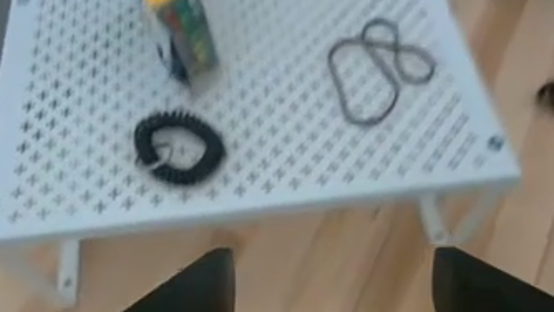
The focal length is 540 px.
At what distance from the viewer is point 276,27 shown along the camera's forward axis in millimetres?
386

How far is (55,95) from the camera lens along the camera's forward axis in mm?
354

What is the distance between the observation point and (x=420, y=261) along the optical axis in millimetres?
433

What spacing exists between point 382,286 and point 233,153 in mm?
179

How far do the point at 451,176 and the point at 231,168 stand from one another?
0.431ft

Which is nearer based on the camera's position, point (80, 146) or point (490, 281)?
point (490, 281)

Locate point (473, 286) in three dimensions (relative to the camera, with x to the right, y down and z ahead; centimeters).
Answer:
(3.2, 2.1, 8.6)

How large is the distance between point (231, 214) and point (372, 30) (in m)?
0.172

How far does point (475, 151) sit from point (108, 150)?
0.224 metres

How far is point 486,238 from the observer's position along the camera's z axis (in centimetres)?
44.3

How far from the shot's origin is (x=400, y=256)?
436 millimetres

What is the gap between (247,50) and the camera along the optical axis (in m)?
0.374

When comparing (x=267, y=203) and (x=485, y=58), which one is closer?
(x=267, y=203)

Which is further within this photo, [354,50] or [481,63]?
[481,63]

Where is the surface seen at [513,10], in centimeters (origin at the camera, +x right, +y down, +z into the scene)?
(26.2, -16.1, 59.1)

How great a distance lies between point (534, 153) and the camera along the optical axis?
19.22 inches

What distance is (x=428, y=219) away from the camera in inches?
17.84

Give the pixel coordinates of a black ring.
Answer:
(176, 145)
